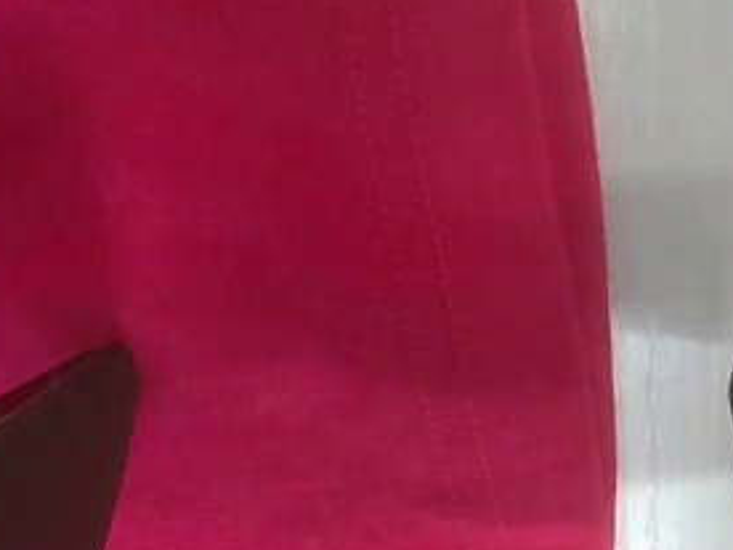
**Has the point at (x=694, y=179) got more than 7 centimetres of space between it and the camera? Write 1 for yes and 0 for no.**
1

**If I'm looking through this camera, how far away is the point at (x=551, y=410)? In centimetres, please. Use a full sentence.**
Along the camera's viewing axis, the point at (x=551, y=410) is 16.1 centimetres out.

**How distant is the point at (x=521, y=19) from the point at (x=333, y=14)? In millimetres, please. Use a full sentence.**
The 3D distance between the point at (x=333, y=14) and the point at (x=521, y=19) comes to 25 millimetres.

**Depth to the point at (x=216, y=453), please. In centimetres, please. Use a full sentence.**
The point at (x=216, y=453) lies at roughly 16.6 centimetres from the camera.

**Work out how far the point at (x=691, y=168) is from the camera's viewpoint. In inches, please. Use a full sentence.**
The point at (x=691, y=168) sits 5.8 inches from the camera.

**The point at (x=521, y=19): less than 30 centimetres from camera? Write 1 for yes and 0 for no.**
1

